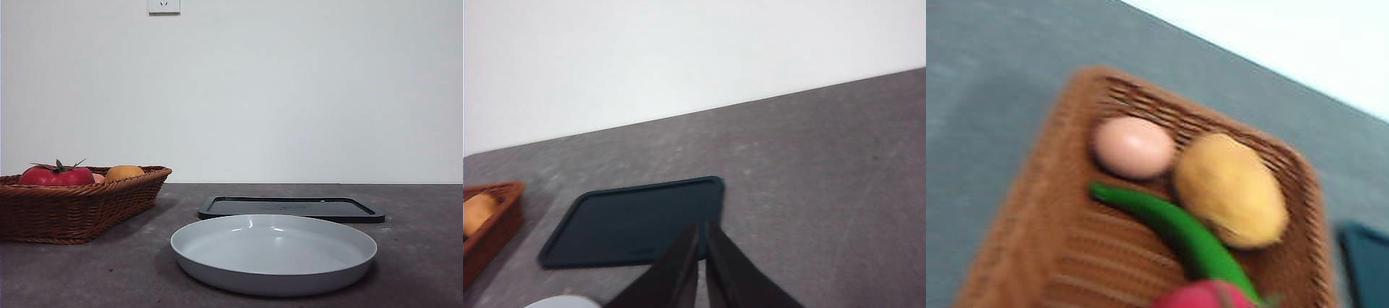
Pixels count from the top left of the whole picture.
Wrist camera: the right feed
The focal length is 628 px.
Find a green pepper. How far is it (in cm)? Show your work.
Pixel: (1180, 231)
Endpoints: (1171, 249), (1195, 218)
Apparent size = √((1195 − 1171)² + (249 − 218)²) = 39 px
Actual size ≈ 2.6 cm
Depth = focal length × actual size / apparent size = 628 × 2.6 / 39 = 41.9 cm
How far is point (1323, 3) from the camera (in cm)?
72.0
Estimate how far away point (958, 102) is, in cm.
44.9
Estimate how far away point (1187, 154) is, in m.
0.44
